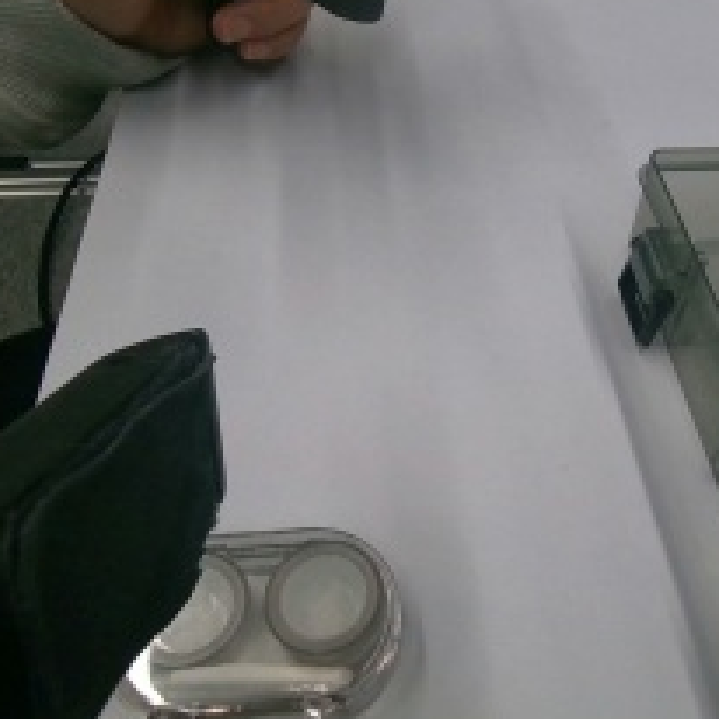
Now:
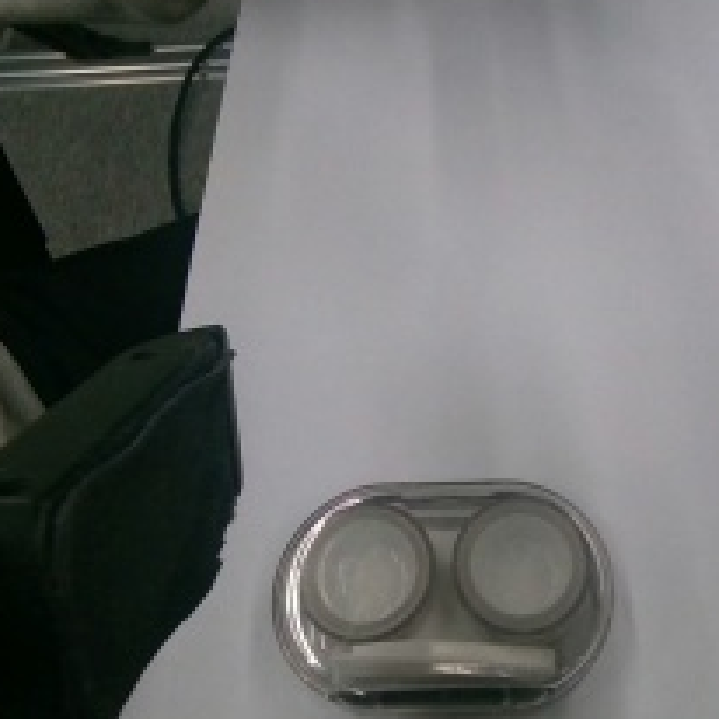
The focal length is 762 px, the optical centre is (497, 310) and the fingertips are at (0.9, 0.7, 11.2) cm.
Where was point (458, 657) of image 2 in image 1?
[265, 678]
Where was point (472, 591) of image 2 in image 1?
[280, 622]
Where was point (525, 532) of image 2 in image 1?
[328, 571]
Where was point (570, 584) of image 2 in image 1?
[363, 612]
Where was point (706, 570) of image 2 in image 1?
[487, 602]
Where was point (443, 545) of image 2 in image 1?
[258, 585]
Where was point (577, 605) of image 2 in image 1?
[368, 628]
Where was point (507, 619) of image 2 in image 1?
[309, 643]
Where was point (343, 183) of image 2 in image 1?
[195, 285]
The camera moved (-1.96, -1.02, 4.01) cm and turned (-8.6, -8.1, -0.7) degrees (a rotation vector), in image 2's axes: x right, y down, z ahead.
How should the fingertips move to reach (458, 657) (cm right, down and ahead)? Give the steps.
Match in image 1: (265, 678)
Lens distortion: small
Corrected for the turn = (265, 678) rotated by (8.6, 8.1, 0.7) degrees = (385, 535)
Shift in y = 535 − 657 = -122 px
Pixels from centre = 535 − 310 = 225 px
Depth = (focal length × move down − pixels from centre × move ahead) / shift = (762 × (-1.02) − 225 × 4.01) / (-122) = (-777.24 − 902.25) / (-122) = -1679.49 / (-122) = 13.8 cm
Right of the camera = (x − centre x) × depth / focal length = (458 − 497) × 13.8 / 762 = -0.7 cm
Down from the camera = (y − centre y) × depth / focal length = (657 − 310) × 13.8 / 762 = 6.3 cm
From the fingertips = (right, down, depth) − fingertips = (-0.7, 6.3, 13.8) − (0.9, 0.7, 11.2) = (-1.6, 5.6, 2.6) cm
Is that point where the fingertips would close? no
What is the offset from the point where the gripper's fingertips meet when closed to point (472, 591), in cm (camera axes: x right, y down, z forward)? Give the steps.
Match in image 1: (280, 622)
Lens distortion: small
Corrected for the turn = (280, 622) rotated by (8.6, 8.1, 0.7) degrees = (397, 487)
Shift in y = 487 − 591 = -104 px
Pixels from centre = 487 − 310 = 177 px
Depth = (focal length × move down − pixels from centre × move ahead) / shift = (762 × (-1.02) − 177 × 4.01) / (-104) = (-777.24 − 709.77) / (-104) = -1487.01 / (-104) = 14.3 cm
Right of the camera = (x − centre x) × depth / focal length = (472 − 497) × 14.3 / 762 = -0.5 cm
Down from the camera = (y − centre y) × depth / focal length = (591 − 310) × 14.3 / 762 = 5.3 cm
From the fingertips = (right, down, depth) − fingertips = (-0.5, 5.3, 14.3) − (0.9, 0.7, 11.2) = (-1.4, 4.6, 3.1) cm
Is that point where the fingertips would close? no
